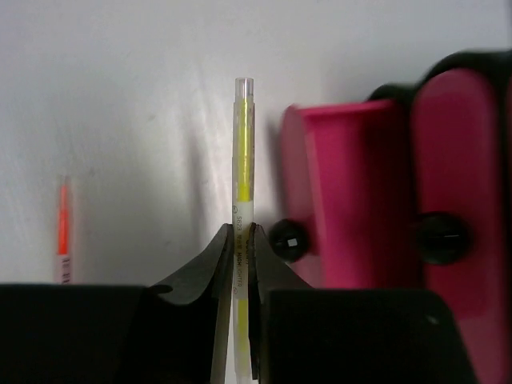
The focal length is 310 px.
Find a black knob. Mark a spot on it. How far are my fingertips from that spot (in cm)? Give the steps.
Where the fingertips would meet: pixel (242, 231), depth ≈ 14.9 cm
Black knob: pixel (443, 239), depth ≈ 16.3 cm
Ahead = object depth − fingertip depth = 16.3 − 14.9 = 1.4 cm
Right of the fingertips ≈ 10.4 cm
Down from the fingertips ≈ 0.6 cm
Total distance = √(ahead² + right² + down²) = √(1.4² + 10.4² + 0.6²) = 10.5 cm
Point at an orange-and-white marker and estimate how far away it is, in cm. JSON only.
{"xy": [62, 274], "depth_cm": 20.7}
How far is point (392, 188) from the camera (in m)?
0.238
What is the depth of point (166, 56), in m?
0.215
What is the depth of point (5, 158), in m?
0.195
